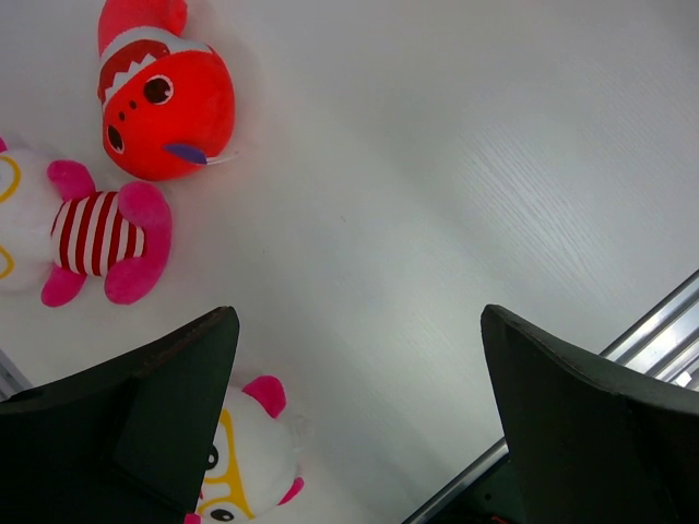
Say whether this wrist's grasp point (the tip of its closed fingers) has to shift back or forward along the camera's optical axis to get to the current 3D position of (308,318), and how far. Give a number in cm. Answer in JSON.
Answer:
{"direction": "forward", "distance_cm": 27.8}

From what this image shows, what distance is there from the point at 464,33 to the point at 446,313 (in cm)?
28.1

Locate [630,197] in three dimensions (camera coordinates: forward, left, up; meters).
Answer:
(0.426, -0.278, 0.066)

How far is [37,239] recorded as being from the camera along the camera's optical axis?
352 mm

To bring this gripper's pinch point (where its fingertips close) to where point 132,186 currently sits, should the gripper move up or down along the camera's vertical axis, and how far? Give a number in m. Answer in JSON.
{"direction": "up", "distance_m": 0.084}

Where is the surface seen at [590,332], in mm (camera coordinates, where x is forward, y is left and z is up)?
(428, -238, -70)

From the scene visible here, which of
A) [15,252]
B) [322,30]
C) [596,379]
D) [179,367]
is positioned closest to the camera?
[596,379]

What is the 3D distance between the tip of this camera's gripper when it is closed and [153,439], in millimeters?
76

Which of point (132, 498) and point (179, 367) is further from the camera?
point (179, 367)

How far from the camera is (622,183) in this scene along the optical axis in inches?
16.75

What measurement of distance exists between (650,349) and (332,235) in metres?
0.34

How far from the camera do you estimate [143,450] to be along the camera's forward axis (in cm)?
8.7

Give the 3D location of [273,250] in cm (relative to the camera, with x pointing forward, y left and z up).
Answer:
(42.6, 8.1, 1.2)

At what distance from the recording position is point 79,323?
1.396 ft

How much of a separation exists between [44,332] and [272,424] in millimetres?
258

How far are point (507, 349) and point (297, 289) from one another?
32.1cm

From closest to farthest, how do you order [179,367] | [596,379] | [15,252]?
1. [596,379]
2. [179,367]
3. [15,252]

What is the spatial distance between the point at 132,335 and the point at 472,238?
0.35 m

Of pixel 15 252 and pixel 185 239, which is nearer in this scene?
pixel 15 252

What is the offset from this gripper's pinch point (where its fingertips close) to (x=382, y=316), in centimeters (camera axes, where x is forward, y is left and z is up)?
(27.8, -2.7, -3.4)

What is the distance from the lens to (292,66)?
0.42m

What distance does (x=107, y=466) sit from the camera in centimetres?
7.5

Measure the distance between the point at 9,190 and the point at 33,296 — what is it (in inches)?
5.19

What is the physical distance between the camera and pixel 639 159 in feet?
1.40

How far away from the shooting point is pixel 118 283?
1.172 ft

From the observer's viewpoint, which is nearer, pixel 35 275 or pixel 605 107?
pixel 35 275

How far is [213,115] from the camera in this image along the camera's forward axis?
1.144 ft
